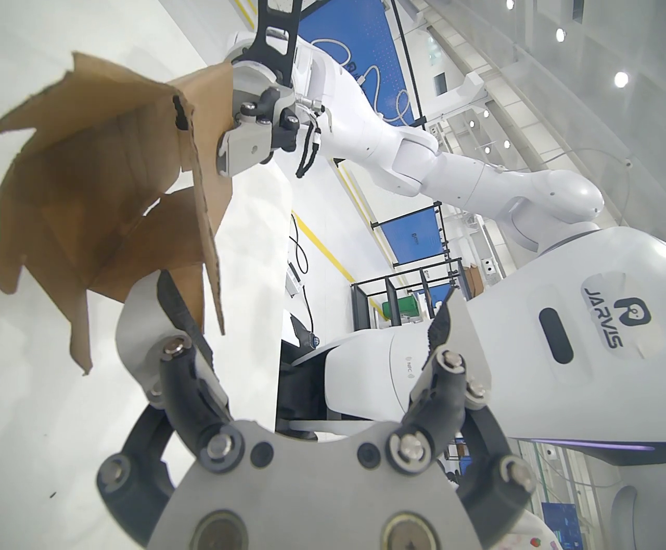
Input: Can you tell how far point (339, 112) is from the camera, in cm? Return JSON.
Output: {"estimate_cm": 32.2}
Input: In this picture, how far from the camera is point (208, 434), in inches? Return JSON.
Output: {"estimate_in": 2.5}
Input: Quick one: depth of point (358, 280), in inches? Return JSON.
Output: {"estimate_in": 113.2}
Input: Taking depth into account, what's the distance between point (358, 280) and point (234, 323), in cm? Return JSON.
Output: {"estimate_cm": 257.3}
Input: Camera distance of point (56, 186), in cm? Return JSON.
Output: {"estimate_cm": 10.2}
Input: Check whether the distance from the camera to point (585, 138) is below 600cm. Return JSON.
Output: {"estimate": true}
